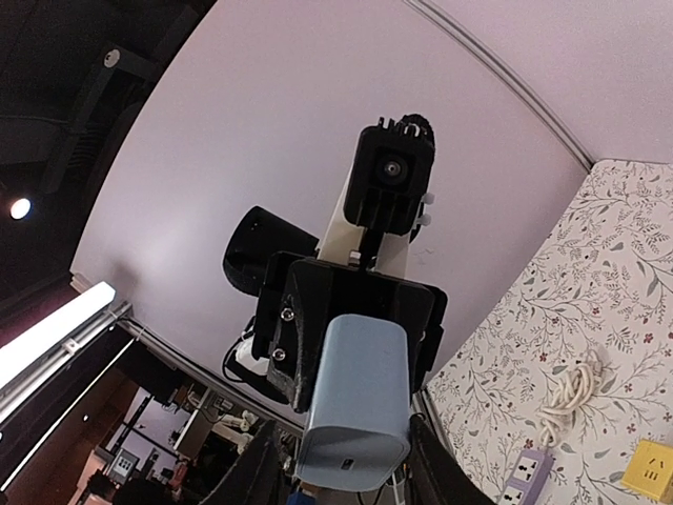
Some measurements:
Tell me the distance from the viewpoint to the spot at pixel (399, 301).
The camera is separated from the spot at pixel (399, 301) by 16.5 cm.

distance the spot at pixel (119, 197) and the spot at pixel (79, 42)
The estimated distance from the spot at pixel (79, 42) to the spot at pixel (119, 197) is 199.3 cm.

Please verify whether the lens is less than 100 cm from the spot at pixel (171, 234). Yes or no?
Yes.

